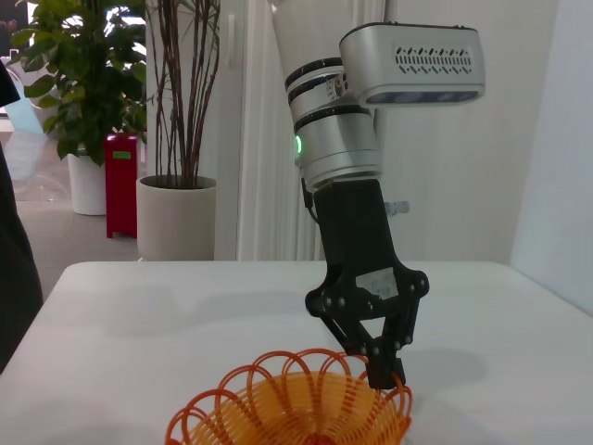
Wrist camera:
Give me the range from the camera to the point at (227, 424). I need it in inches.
Its depth is about 14.1 inches.

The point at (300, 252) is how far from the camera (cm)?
Roughly 178.0 centimeters from the viewpoint.

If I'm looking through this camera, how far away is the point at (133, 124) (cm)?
About 350.0 centimeters.

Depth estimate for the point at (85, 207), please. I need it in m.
3.696 meters, roughly.

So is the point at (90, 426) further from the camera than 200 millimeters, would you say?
yes

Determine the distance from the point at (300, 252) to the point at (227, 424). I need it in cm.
Best guess: 142.3 centimeters.

